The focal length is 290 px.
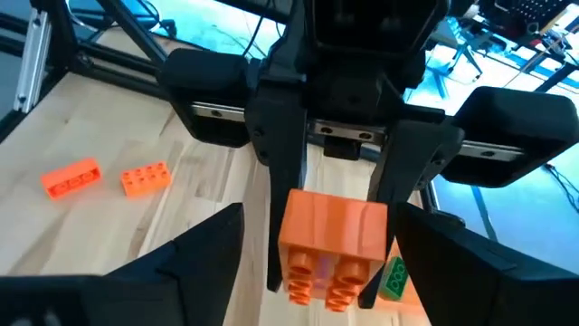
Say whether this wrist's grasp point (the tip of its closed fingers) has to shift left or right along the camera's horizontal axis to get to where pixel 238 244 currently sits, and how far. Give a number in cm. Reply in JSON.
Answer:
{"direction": "left", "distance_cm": 3.0}

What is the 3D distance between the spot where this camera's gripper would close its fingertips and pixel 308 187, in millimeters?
434

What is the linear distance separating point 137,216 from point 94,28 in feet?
1.313

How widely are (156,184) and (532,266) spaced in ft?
1.502

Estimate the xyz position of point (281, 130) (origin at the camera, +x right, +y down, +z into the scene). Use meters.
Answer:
(-0.007, -0.016, 0.142)

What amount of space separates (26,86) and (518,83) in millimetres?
4150

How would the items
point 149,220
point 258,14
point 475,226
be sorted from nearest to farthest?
point 149,220 < point 258,14 < point 475,226

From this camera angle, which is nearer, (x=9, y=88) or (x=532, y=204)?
(x=9, y=88)

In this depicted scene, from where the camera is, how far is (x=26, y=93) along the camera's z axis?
17.36 inches

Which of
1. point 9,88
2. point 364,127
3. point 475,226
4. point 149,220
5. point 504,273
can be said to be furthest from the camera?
point 475,226

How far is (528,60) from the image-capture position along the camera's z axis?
10.718ft

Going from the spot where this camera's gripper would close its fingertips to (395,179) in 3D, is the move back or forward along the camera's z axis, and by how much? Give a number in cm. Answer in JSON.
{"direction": "forward", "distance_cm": 3.3}

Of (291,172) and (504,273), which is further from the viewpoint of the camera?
(291,172)

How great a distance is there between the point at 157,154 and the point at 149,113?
8.9 cm

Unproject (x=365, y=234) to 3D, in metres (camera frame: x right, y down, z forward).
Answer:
(0.022, 0.023, 0.092)

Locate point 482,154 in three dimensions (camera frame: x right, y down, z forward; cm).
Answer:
(9.8, -0.5, 15.2)

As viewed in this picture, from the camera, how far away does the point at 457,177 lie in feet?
0.555

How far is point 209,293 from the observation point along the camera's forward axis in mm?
73

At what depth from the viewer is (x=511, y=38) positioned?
1.874 meters

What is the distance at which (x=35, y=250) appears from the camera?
0.349 m

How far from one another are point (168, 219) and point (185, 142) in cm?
14.5

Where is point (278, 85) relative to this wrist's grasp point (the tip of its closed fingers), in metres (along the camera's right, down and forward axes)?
(-0.019, -0.057, 0.035)

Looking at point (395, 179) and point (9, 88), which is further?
point (9, 88)

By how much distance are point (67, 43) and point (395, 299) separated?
2.176ft

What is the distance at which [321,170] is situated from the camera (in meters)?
0.577

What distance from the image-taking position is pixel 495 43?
9.920 feet

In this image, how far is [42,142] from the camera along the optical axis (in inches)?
16.68
